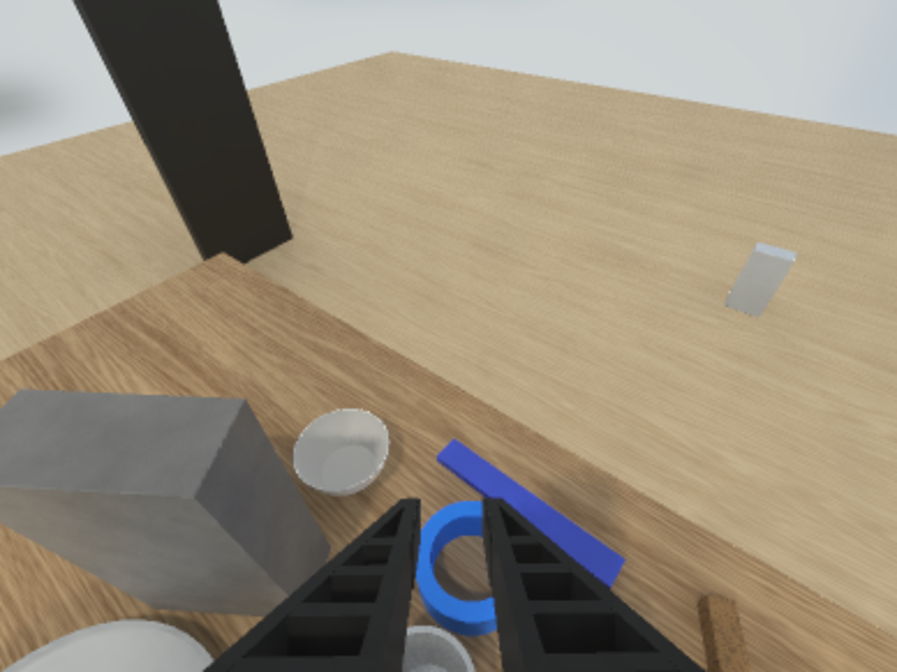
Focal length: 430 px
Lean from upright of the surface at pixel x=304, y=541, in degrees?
0
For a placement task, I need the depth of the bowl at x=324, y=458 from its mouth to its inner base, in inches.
1.8
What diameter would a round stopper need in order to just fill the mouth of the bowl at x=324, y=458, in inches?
4.0
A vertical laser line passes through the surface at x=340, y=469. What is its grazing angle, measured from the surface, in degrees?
90
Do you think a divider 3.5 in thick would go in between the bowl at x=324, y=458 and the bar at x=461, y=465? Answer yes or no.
No.
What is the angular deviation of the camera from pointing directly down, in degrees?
47
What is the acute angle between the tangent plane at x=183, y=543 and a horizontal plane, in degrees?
90
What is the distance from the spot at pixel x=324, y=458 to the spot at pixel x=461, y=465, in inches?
6.4
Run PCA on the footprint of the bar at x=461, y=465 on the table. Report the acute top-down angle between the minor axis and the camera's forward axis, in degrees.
41
